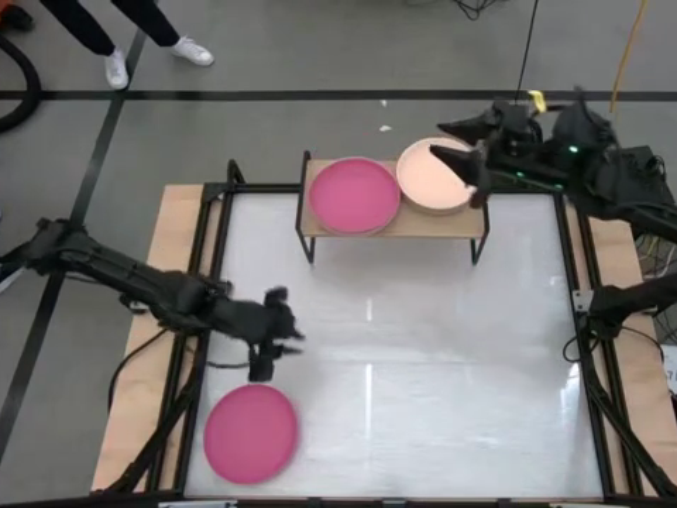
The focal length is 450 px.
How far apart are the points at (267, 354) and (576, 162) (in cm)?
59.6
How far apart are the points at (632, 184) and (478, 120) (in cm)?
23.7
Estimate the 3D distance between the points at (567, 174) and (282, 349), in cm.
56.7
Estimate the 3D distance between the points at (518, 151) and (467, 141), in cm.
12.1
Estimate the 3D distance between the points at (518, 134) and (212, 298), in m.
0.532
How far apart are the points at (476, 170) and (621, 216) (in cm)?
22.8
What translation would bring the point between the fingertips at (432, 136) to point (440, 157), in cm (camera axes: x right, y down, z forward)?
1.1, 3.4, -1.0
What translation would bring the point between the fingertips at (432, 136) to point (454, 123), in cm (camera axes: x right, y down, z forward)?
3.4, -2.0, 0.2
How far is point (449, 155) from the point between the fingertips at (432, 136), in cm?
4.6
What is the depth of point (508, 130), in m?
0.590
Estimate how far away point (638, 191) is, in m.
0.640
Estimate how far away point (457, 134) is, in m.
0.686
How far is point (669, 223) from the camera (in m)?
0.625
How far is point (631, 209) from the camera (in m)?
0.633
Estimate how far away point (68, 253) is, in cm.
69.6
